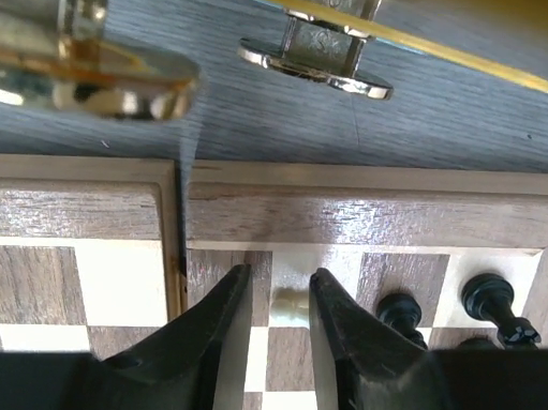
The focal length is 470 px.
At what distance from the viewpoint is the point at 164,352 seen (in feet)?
0.235

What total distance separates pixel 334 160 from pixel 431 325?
0.070m

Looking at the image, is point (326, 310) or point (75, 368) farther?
point (326, 310)

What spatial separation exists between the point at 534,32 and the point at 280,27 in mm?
84

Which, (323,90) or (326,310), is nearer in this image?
(326,310)

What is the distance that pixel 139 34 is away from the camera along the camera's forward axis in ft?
0.483

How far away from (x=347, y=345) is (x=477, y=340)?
11.6 centimetres

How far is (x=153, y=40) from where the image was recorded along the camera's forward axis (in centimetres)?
14.8

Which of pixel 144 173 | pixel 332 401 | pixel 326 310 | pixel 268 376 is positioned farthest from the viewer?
pixel 268 376

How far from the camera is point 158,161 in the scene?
0.518 ft

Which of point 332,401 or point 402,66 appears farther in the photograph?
point 402,66

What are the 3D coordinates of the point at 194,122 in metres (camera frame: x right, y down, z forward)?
(-0.027, -0.028, 0.159)

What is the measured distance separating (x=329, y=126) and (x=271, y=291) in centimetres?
6.0

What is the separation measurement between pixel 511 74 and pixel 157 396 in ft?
0.512

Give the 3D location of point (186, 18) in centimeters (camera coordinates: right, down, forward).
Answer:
(-2.7, -5.8, 14.6)

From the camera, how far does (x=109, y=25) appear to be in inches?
5.69

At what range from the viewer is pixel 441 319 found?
166mm

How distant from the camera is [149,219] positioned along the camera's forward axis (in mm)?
143

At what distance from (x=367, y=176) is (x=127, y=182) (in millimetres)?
77

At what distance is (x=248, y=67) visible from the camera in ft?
0.501

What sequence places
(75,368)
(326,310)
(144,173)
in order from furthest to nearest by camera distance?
(144,173) > (326,310) > (75,368)

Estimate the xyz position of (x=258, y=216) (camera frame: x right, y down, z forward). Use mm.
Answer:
(-5, 4, 146)

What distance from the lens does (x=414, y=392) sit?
40mm
